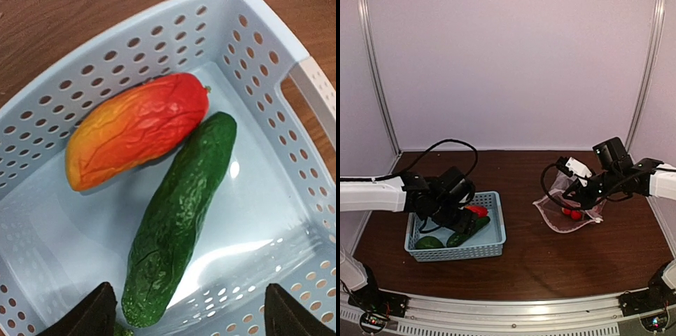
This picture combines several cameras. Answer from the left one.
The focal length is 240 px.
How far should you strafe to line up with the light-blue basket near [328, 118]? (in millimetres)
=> Right 71mm
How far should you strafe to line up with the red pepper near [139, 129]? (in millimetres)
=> Left 30mm
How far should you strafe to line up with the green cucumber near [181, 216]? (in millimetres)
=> Left 5mm
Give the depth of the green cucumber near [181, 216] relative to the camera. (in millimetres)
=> 139mm
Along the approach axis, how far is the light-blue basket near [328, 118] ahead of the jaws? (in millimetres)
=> 44mm
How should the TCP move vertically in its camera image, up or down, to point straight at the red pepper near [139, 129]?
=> Up
